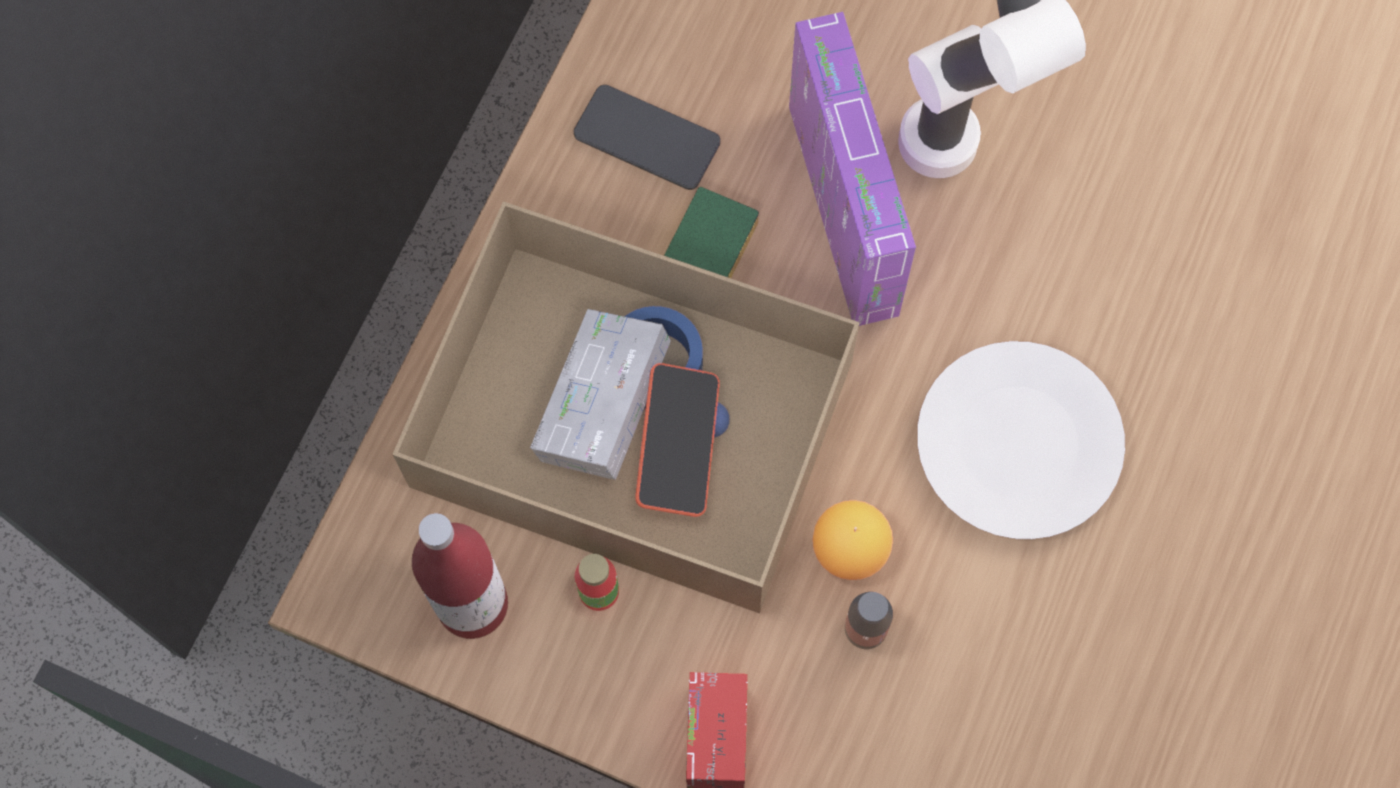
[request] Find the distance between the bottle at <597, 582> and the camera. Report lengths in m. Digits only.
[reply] 2.04
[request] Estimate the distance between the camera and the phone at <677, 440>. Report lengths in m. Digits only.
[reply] 2.11
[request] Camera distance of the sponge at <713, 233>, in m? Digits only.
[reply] 2.24
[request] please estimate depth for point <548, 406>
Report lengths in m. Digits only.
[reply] 2.12
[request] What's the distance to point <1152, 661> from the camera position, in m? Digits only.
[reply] 2.11
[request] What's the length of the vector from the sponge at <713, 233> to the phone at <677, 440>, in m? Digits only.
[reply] 0.26
